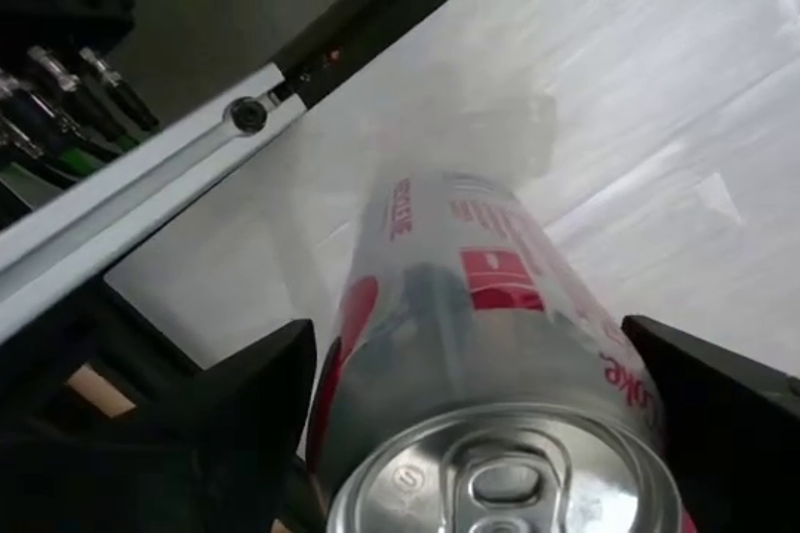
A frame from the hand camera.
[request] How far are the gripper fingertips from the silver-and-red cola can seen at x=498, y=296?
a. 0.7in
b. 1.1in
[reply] b
